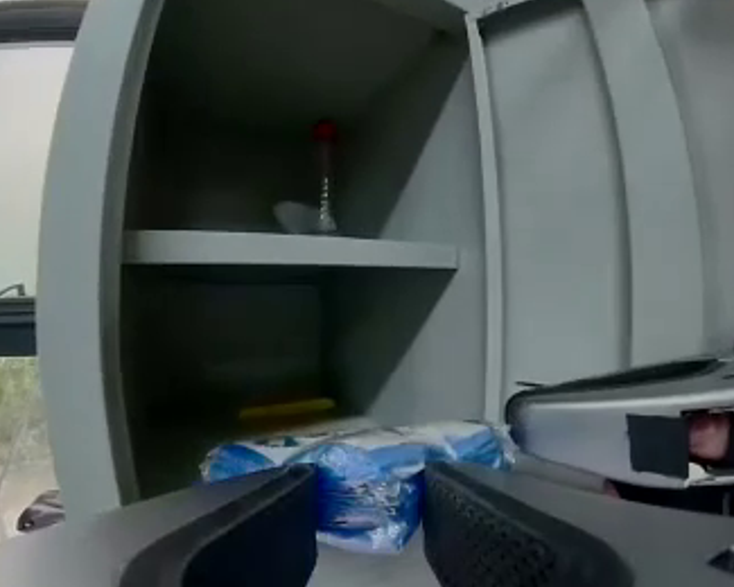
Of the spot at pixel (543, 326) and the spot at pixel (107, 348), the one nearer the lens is the spot at pixel (107, 348).
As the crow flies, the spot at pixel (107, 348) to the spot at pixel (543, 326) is 266 mm.
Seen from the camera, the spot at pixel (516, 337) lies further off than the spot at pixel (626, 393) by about 148 mm.
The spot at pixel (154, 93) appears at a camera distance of 362 mm.
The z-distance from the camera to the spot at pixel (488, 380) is 242 mm.
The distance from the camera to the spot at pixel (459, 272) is 301 mm.
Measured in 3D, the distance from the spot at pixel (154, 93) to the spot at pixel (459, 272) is 434 mm.
